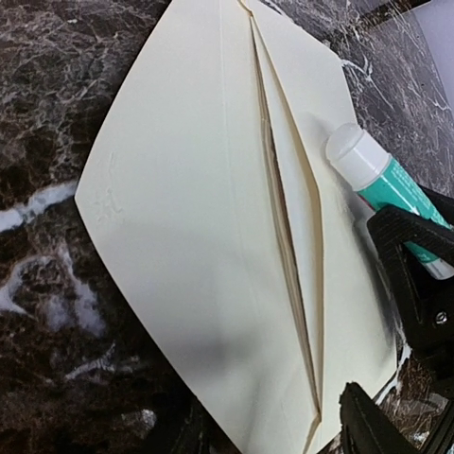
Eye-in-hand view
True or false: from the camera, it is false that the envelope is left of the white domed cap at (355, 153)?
false
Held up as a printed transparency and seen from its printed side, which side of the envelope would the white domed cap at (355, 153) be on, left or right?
right
